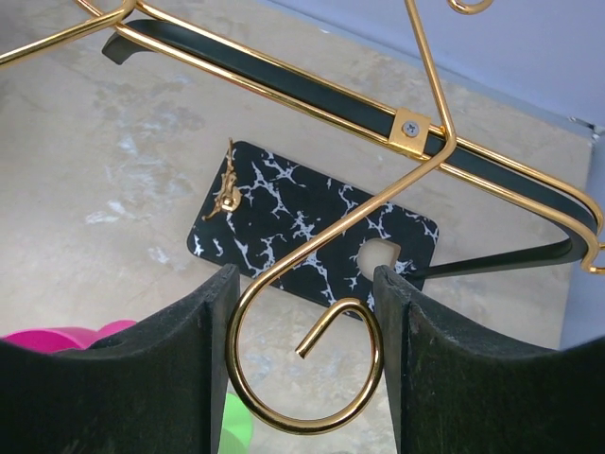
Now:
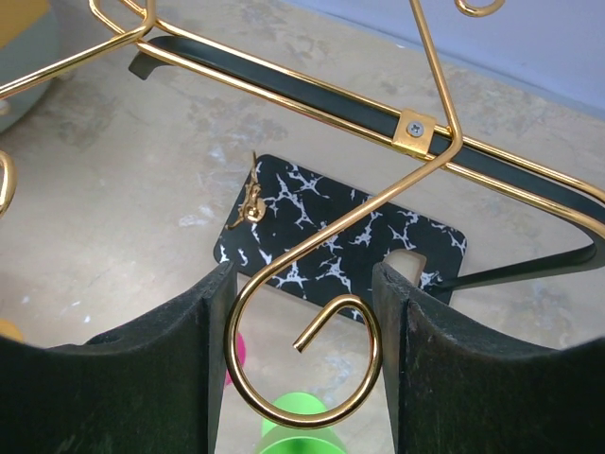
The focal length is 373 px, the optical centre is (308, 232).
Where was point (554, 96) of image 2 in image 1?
[476, 86]
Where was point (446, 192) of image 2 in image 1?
[369, 183]
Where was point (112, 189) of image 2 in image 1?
[7, 184]
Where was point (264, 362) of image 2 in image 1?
hidden
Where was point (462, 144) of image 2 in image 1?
moved
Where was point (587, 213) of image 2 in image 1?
moved
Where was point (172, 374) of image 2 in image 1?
on the gripper
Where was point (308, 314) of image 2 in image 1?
hidden
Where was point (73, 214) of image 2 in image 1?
out of view
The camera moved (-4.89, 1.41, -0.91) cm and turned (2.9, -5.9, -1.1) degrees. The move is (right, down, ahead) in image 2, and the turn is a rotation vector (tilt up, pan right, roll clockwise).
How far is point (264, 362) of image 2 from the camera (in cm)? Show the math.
In image 1: hidden, so can't triangulate
Depth: about 40.2 cm
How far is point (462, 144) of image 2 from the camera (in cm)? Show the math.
In image 1: it moved, so can't triangulate
Depth: about 16.1 cm
